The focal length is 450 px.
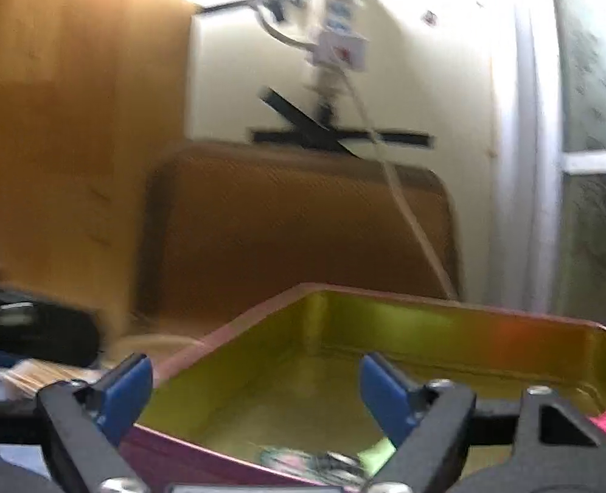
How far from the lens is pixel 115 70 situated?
0.52 metres

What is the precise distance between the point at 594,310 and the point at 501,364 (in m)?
0.14

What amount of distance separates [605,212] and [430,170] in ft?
0.80

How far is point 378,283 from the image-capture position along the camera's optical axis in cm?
51.7

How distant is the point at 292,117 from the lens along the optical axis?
55.3 cm

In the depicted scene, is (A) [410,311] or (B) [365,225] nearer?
(A) [410,311]

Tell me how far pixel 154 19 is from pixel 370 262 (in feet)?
1.35

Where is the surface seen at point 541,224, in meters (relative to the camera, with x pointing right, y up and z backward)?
(0.314, 0.029, -0.534)

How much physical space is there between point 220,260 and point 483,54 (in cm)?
47.5

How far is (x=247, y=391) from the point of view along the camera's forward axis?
13.78 inches

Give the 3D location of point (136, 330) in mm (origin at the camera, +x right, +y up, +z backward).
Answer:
(-200, -102, -512)

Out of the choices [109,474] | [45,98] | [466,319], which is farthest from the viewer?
[45,98]

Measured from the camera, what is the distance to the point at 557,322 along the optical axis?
386mm

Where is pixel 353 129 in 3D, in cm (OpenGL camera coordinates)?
(6.7, 15.1, -56.8)

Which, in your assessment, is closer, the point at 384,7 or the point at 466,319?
the point at 466,319

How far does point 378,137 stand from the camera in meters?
0.57

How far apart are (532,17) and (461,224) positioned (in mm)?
318

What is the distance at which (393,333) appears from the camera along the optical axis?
446 millimetres

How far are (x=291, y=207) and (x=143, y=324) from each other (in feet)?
0.74

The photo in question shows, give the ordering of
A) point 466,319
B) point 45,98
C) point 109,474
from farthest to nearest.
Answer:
point 45,98 → point 466,319 → point 109,474

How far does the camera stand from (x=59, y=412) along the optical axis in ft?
0.24

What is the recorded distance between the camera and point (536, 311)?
54.1 centimetres

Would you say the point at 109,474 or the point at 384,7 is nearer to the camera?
the point at 109,474
